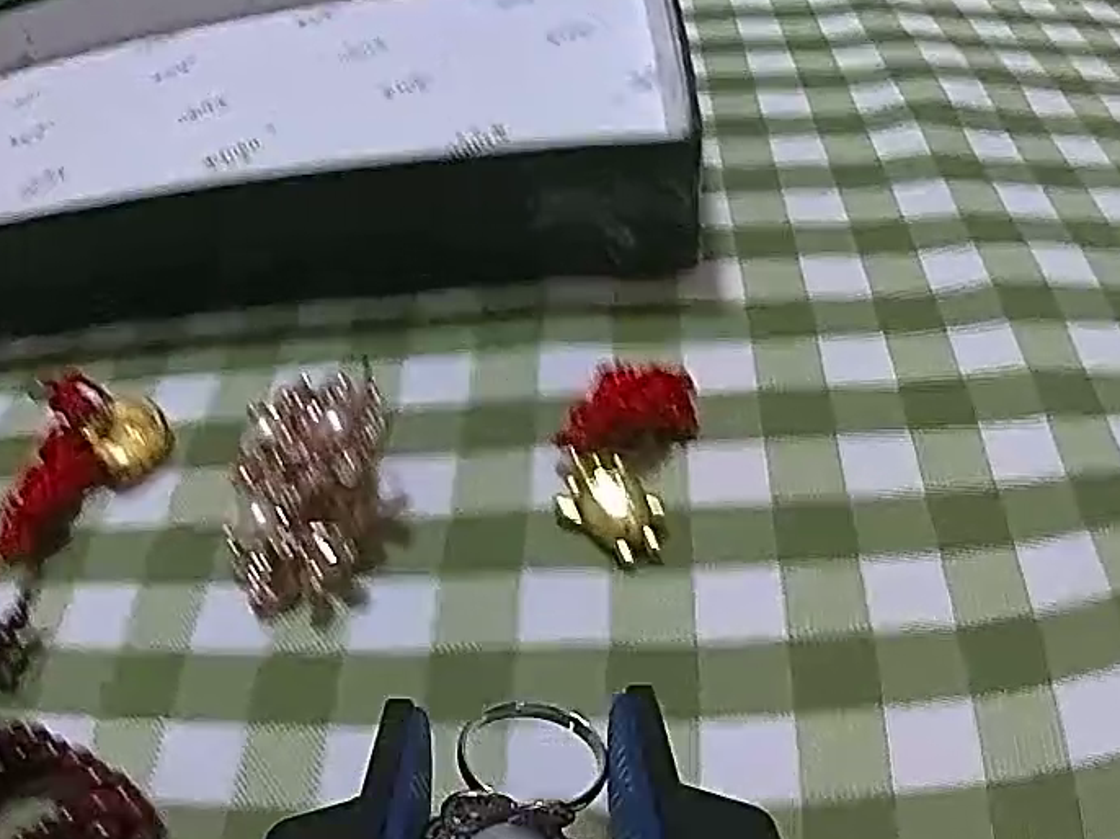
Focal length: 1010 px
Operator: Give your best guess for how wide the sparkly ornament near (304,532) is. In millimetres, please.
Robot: ~25 mm
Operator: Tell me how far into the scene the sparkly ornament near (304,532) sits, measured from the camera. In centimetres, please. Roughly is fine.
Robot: ~17 cm
